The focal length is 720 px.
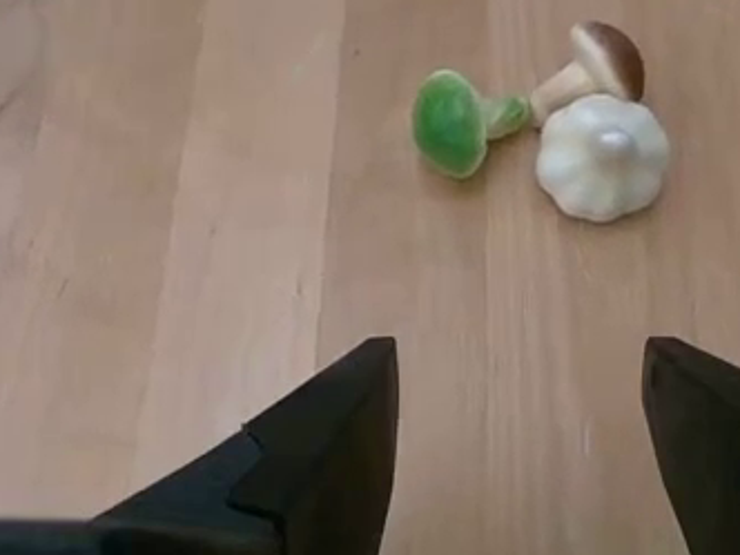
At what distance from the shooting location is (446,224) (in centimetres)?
21.2

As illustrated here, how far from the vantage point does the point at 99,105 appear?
242 mm

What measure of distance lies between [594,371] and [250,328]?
0.096 meters

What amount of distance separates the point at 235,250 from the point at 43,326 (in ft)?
0.189

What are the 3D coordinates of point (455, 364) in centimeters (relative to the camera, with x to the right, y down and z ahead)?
(2.4, 2.4, 19.8)

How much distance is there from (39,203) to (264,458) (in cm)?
18.9

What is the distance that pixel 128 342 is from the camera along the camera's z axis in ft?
0.698

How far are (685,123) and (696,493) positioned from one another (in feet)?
0.520

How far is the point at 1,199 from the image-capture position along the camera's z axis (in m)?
0.234

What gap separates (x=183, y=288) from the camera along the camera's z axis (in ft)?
0.709

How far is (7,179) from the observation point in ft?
0.776

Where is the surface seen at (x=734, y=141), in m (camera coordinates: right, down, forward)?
(0.112, -0.042, 0.209)

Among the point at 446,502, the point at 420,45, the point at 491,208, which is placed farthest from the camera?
the point at 420,45

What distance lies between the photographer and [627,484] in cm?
18.1

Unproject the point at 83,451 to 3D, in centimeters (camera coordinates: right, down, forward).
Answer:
(-7.5, 4.6, 20.4)

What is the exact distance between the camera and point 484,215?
0.694ft

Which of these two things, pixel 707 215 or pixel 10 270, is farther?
pixel 10 270

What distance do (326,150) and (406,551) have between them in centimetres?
11.8

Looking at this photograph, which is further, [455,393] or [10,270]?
[10,270]

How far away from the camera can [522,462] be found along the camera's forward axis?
18.7 cm

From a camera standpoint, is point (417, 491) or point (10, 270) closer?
point (417, 491)

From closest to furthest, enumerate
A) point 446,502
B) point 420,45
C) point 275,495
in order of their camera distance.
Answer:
point 275,495
point 446,502
point 420,45

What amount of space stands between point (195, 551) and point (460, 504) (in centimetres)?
15.1
